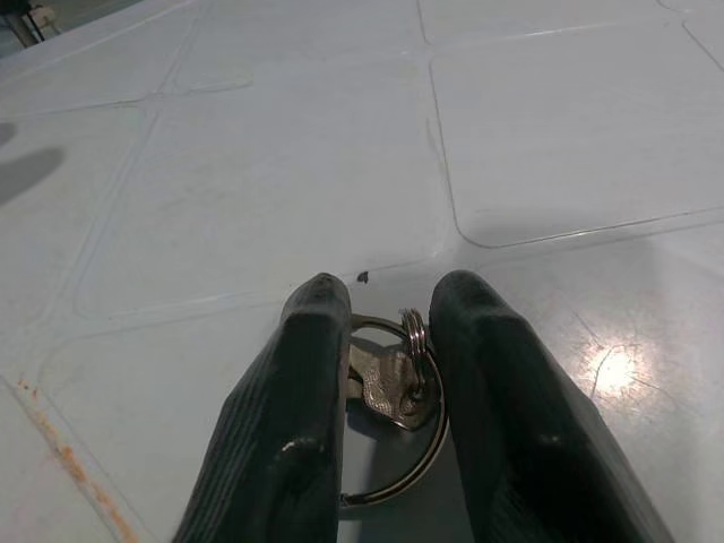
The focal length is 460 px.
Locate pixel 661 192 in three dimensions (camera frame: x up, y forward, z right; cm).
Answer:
(2.3, 13.2, 8.7)

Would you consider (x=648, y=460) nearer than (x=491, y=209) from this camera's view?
Yes

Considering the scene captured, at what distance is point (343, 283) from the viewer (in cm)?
12.1

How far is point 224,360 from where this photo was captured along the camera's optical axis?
11.1cm

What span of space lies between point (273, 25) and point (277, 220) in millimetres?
135

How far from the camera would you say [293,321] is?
0.271 feet

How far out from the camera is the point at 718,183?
0.431 ft

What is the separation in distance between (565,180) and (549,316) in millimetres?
50

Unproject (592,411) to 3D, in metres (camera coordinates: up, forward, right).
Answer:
(-0.021, 0.070, 0.035)

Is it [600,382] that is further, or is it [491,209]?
[491,209]

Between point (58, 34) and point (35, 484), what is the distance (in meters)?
0.240

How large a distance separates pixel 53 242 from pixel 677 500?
17.5cm

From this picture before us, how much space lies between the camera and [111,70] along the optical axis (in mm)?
210

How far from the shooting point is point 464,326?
8.9 cm

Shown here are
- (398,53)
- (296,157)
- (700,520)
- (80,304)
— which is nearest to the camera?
(700,520)

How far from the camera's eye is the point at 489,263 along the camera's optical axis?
0.398 feet

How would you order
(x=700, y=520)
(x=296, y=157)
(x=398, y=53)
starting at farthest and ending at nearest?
(x=398, y=53), (x=296, y=157), (x=700, y=520)

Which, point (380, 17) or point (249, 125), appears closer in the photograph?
point (249, 125)

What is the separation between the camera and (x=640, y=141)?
146 millimetres

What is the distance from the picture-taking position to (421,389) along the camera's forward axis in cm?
10.6

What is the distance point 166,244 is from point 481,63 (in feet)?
0.453

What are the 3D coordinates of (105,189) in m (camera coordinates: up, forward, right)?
(0.028, 0.158, -0.089)

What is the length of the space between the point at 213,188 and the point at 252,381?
9.8 centimetres
